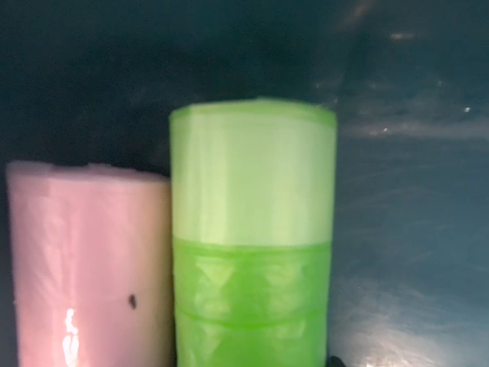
Q: in the tool frame, how should the end effector translate to align with the roll at x=91, y=226? Round it.
Left by 2 inches, up by 2 inches
